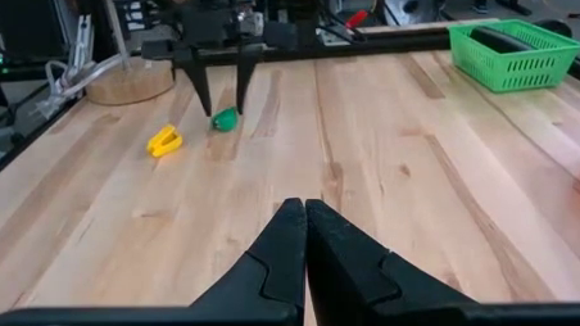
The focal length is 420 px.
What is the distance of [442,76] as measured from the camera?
0.624 metres

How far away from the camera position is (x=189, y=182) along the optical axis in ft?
1.375

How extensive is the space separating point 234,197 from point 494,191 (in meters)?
0.234

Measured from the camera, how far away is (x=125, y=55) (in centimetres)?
63.8

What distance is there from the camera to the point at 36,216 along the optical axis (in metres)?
0.386

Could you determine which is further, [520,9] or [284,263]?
[520,9]

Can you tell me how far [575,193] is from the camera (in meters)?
0.367

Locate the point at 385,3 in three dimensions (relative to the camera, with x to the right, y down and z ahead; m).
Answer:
(0.698, -1.173, 3.062)

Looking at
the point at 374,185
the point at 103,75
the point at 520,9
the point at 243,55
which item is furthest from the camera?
the point at 520,9

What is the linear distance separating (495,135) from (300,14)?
381mm

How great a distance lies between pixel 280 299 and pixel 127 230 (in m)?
0.333

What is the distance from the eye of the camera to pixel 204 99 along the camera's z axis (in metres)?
0.517

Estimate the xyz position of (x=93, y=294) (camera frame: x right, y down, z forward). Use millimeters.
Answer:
(-144, 96, 300)

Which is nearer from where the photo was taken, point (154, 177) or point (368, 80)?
point (154, 177)

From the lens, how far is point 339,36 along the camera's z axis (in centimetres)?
76.0

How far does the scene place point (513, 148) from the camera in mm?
435

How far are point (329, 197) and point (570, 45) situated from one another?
39.0 cm

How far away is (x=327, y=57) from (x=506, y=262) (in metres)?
0.513

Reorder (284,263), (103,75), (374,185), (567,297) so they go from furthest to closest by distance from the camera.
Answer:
(103,75), (374,185), (567,297), (284,263)

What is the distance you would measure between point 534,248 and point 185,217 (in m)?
0.279

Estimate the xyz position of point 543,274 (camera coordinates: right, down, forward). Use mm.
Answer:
(173, 76, 294)

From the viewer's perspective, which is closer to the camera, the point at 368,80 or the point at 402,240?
the point at 402,240

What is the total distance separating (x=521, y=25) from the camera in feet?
2.059
